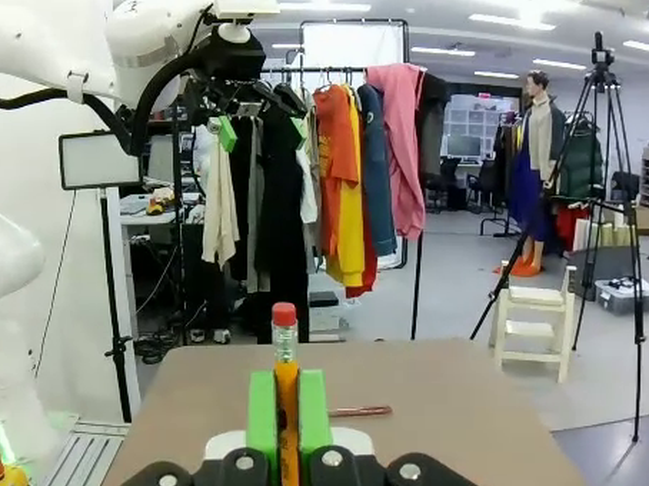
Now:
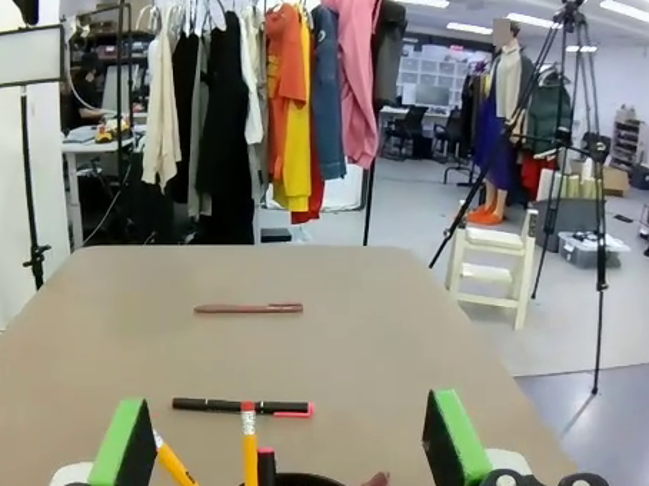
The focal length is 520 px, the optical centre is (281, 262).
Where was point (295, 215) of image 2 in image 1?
[349, 289]
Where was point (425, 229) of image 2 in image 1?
[466, 285]
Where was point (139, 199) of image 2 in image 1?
[190, 268]
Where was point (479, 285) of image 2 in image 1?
[523, 341]
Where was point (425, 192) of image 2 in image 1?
[463, 246]
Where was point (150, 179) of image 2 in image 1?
[210, 258]
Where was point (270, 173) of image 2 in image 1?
[325, 249]
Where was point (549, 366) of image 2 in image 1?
[592, 418]
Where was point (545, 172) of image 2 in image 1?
[580, 222]
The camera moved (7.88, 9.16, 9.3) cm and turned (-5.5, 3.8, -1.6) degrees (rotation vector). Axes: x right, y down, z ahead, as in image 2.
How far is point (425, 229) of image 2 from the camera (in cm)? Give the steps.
Same point in image 1: (466, 285)
Lens distortion: too large to triangulate
Depth ≈ 399.2 cm
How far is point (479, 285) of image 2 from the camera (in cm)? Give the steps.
Same point in image 1: (523, 341)
Lens distortion: too large to triangulate
Depth ≈ 294.5 cm
